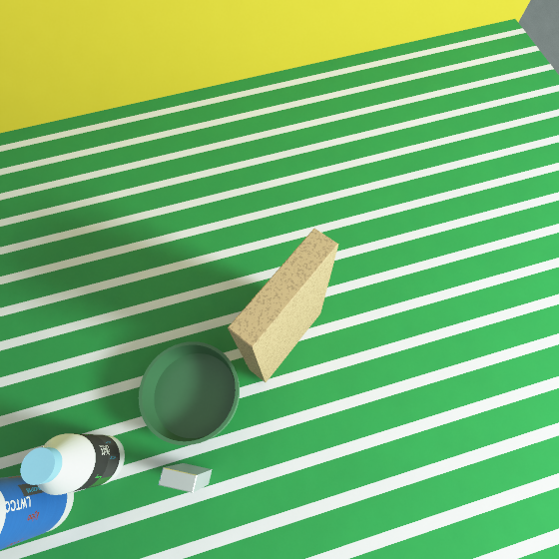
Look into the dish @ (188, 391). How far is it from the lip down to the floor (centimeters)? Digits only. 3.4
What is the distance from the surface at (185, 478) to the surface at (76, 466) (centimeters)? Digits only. 10.3
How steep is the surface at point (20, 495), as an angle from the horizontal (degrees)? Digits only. 90
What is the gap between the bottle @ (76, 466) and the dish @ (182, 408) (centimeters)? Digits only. 4.5
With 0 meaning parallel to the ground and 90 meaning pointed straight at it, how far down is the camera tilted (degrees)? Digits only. 68
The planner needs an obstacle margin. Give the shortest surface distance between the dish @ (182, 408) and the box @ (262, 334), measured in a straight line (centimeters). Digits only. 1.5
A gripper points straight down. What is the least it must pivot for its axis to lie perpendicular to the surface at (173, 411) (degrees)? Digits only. 0
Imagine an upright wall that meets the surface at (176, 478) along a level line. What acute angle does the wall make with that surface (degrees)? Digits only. 90
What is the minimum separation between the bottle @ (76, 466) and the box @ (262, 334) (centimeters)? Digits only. 17.5
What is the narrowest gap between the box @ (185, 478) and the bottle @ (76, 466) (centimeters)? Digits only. 7.0
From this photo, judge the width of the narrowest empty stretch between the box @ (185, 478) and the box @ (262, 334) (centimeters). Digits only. 11.6
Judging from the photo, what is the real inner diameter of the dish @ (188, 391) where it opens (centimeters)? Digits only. 10.9
